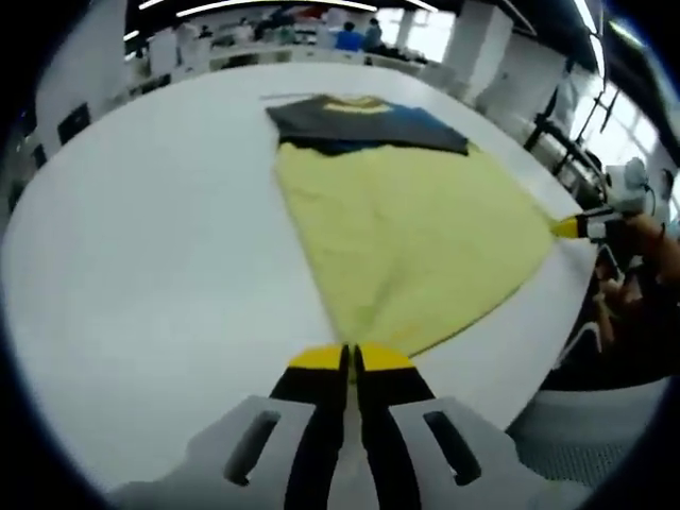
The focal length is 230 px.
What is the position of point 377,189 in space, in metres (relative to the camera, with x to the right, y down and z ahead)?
(0.027, -0.056, 0.203)

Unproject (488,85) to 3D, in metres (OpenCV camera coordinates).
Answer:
(2.400, -2.826, 2.537)

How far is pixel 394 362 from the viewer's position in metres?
0.090

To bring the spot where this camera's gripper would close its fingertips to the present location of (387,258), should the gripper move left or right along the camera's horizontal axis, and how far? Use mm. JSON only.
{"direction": "right", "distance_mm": 30}

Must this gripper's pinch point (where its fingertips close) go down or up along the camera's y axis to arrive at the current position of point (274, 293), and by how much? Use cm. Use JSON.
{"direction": "up", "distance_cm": 2.4}

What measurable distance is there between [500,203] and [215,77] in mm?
919

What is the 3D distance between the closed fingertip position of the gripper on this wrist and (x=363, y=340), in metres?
0.012

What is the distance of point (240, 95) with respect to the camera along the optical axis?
35.8cm

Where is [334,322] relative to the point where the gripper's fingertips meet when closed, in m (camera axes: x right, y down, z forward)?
(-0.006, -0.008, 0.002)

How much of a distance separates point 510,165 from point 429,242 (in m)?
0.358

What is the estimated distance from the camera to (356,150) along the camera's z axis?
0.792 ft

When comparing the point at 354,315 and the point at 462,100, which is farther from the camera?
the point at 462,100

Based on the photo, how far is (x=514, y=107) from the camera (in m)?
2.718

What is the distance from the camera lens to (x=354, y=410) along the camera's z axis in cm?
9.7

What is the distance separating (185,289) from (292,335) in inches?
3.14

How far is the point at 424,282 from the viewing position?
15.1cm

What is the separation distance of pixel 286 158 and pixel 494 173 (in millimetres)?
311

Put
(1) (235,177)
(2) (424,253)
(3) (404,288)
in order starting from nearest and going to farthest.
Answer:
(3) (404,288), (2) (424,253), (1) (235,177)

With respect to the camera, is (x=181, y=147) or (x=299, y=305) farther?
(x=181, y=147)

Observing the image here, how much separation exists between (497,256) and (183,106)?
2.033 ft

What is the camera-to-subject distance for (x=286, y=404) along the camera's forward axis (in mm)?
61

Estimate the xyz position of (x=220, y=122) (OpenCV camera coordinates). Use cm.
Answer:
(-19.7, -19.5, 26.6)

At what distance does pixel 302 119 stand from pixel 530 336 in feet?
1.213

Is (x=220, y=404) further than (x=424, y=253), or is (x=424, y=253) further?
(x=424, y=253)

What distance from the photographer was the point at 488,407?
0.101 m

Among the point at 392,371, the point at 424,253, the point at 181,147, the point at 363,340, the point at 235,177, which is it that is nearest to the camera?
the point at 392,371

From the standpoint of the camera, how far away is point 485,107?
2.777m
